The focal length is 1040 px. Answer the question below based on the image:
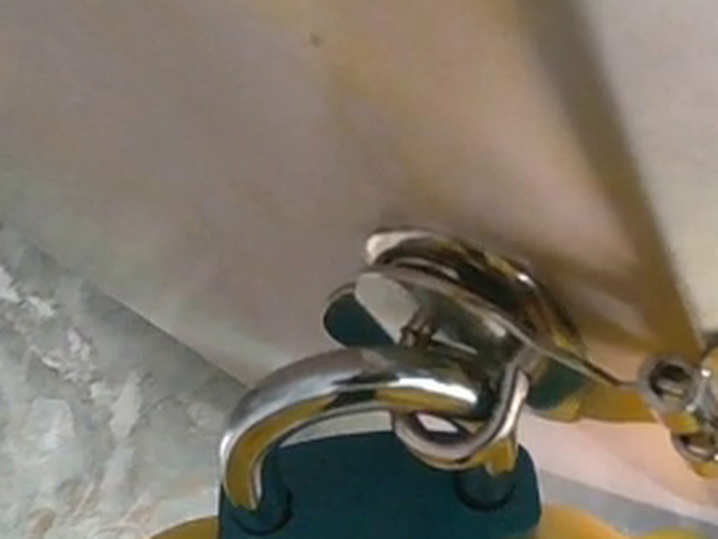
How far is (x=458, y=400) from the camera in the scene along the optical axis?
7.1cm

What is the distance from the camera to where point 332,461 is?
8.5 cm

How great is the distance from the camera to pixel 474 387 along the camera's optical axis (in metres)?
0.072

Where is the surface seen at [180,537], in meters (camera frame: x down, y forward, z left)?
(0.022, 0.088, 0.015)

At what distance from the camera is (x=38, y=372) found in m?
0.138

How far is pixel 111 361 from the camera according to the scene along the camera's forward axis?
14.9 centimetres

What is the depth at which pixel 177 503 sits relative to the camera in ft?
0.546

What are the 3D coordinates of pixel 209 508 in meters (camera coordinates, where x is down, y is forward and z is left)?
(0.039, 0.173, 0.025)

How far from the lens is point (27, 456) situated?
0.460 feet

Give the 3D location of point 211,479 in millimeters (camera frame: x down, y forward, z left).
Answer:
(34, 173, 24)

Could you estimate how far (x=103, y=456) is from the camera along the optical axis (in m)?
0.152

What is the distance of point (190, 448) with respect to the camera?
0.167 meters
